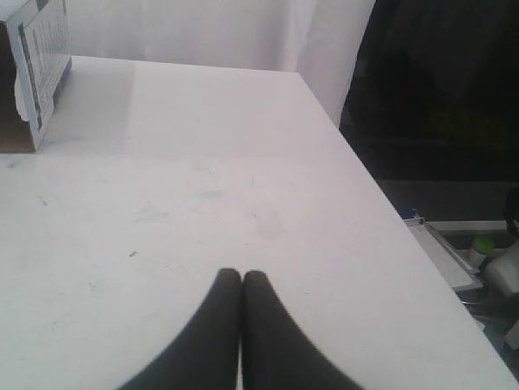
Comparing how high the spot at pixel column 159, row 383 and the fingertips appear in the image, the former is lower.
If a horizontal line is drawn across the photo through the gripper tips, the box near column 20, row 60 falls above it.
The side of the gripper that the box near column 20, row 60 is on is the left.
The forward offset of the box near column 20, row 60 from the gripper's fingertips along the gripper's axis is 31.7 centimeters.
